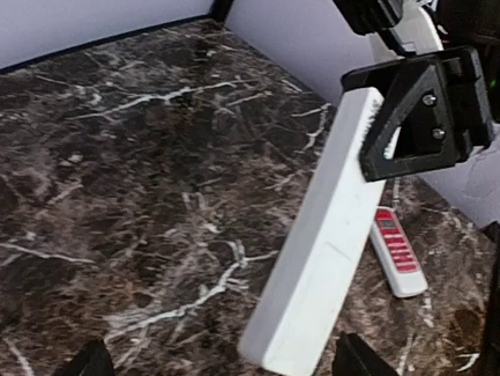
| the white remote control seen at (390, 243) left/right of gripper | Right. |
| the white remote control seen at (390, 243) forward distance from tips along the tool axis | 0.312 metres. |
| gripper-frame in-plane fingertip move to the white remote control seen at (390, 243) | 0.220 metres right; 0.213 metres down. |
